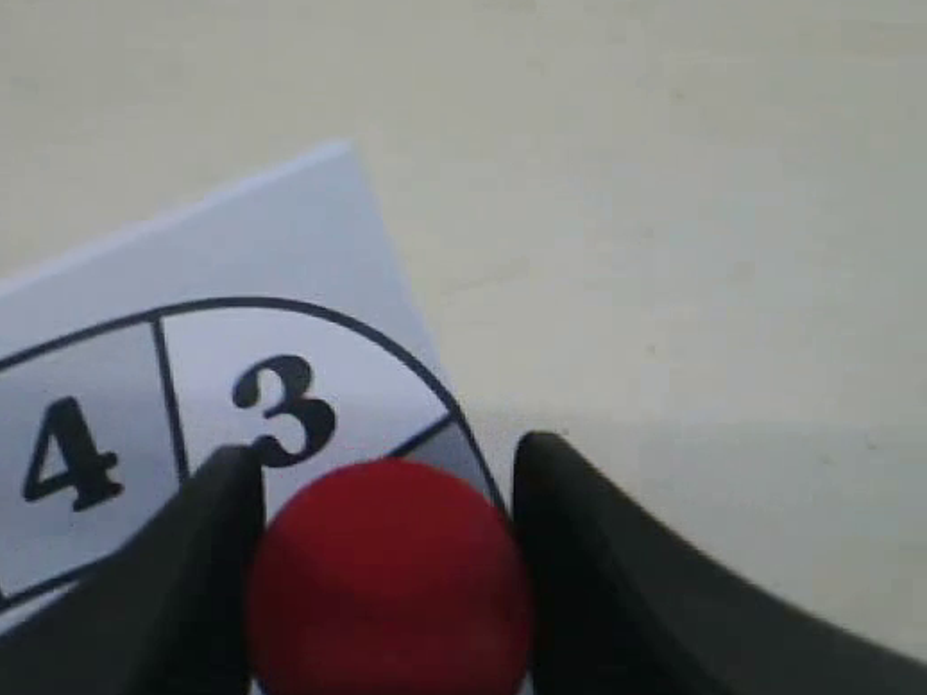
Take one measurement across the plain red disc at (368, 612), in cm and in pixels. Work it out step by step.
Real size ~ 3.2 cm
Edge pixels: (247, 612), (530, 612)
Apparent size = 530 - 247 = 283 px
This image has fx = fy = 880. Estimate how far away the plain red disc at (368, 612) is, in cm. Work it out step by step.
Depth = focal length * real size / apparent size = 880 * 3.2 / 283 = 10.0 cm
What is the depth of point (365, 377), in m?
0.18
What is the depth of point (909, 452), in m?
0.18
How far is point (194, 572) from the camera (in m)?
0.08
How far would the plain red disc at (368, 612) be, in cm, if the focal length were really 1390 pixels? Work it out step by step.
Depth = focal length * real size / apparent size = 1390 * 3.2 / 283 = 15.7 cm
